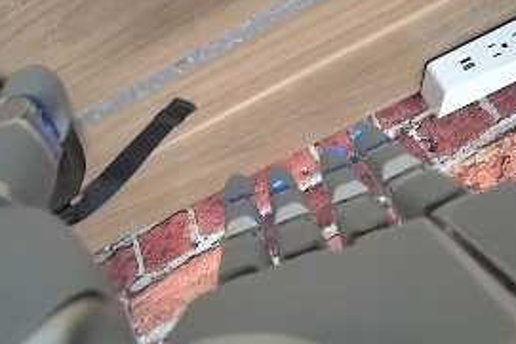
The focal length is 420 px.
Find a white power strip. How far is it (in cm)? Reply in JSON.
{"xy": [490, 63], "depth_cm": 50.8}
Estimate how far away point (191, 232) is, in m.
0.628
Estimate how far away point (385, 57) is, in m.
0.490
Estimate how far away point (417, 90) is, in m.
0.585
